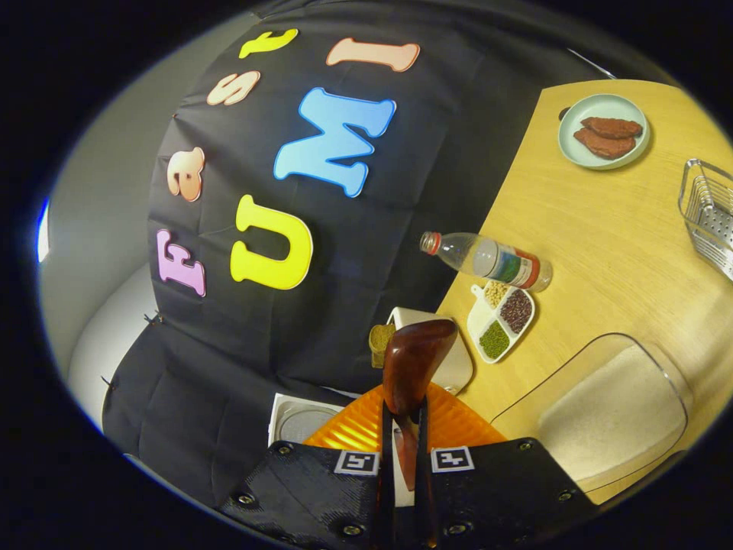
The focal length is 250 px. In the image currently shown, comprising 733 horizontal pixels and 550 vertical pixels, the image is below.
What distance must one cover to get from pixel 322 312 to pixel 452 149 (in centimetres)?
71.2

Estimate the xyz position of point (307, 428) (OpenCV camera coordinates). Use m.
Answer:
(-0.155, 0.401, 0.458)

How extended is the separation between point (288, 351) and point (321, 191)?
0.70 meters

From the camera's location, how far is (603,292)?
0.21 metres

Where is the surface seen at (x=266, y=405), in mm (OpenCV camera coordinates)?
(-498, 683, 939)

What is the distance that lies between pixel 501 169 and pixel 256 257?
81.3 centimetres

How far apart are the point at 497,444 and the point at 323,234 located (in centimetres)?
71.2

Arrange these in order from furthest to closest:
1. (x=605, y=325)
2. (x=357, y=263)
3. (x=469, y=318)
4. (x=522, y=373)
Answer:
(x=357, y=263) → (x=469, y=318) → (x=522, y=373) → (x=605, y=325)

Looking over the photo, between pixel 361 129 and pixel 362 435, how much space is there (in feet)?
2.33

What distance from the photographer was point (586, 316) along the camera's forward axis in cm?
23.0

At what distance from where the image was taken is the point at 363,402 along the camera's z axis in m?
0.11

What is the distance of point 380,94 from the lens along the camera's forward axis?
0.50 m

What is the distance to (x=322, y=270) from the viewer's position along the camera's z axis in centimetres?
76.9

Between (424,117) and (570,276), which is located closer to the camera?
(570,276)

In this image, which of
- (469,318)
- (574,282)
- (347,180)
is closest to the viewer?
(574,282)

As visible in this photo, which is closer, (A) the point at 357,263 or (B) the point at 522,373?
(B) the point at 522,373

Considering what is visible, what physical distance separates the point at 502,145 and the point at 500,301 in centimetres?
49.1

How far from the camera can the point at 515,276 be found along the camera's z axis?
0.31 metres

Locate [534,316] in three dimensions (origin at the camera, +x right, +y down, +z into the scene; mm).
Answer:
(278, 80, 337)

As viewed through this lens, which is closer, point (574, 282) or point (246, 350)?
point (574, 282)

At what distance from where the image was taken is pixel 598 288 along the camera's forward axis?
0.22 meters

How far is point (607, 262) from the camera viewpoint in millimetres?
209

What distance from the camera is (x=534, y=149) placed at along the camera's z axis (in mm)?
396
